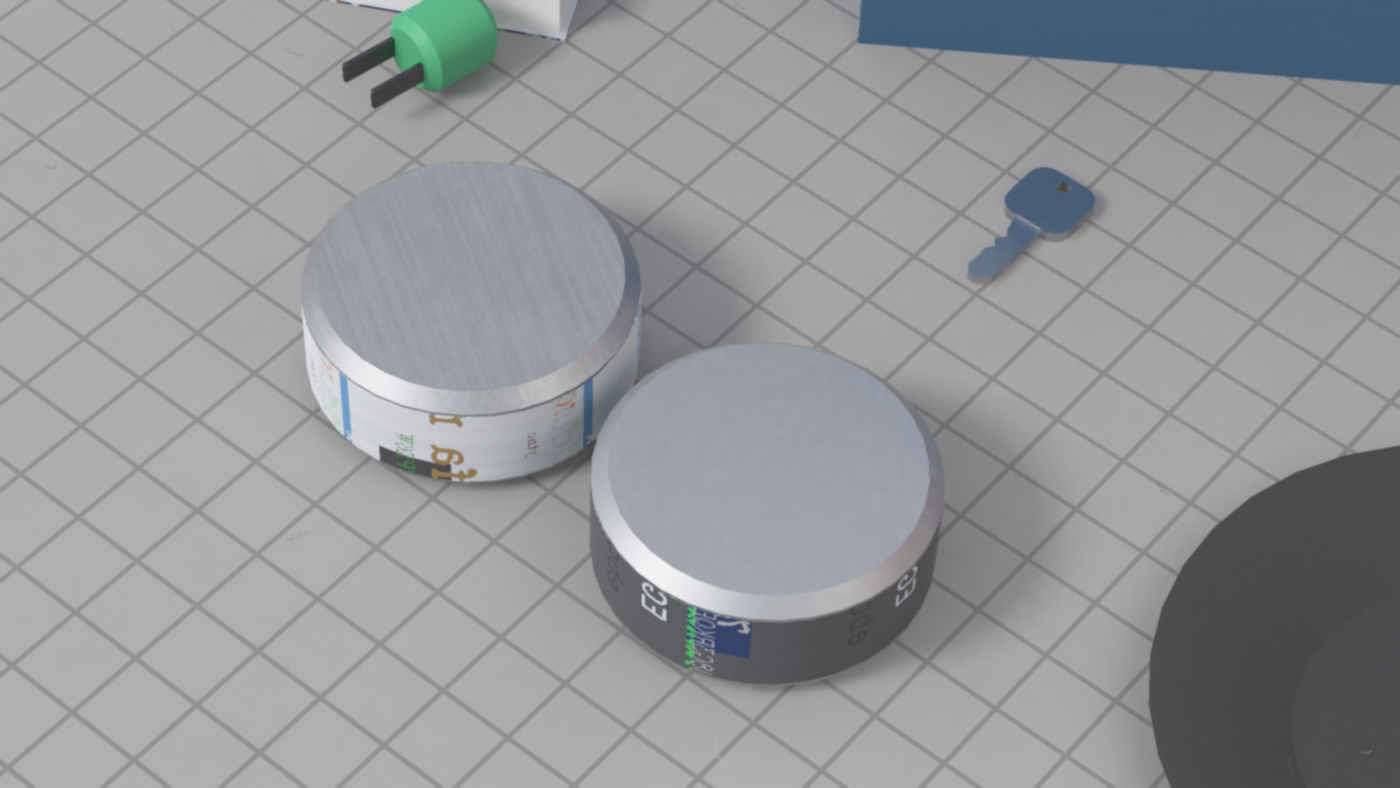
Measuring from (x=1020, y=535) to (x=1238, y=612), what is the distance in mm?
60

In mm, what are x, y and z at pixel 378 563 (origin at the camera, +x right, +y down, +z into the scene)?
(-79, 42, 823)

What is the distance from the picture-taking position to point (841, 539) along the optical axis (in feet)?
2.59

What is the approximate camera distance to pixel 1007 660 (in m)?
0.81

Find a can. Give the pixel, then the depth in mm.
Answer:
(471, 321), 828 mm

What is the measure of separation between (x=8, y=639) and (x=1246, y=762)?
29.5 centimetres

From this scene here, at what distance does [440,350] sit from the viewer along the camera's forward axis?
821mm

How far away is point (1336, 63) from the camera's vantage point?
3.072ft

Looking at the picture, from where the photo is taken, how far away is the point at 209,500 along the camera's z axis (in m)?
0.83

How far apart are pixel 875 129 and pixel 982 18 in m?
0.04

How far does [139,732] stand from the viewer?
789mm

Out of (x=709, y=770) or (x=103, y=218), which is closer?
(x=709, y=770)

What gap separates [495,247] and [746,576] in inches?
4.68

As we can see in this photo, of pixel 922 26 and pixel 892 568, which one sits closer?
pixel 892 568

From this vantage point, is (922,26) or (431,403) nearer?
(431,403)

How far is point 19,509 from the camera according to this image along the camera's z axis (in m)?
0.83

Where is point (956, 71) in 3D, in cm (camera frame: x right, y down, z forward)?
(7.2, -9.0, 93.9)

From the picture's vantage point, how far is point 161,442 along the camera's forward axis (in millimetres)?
845
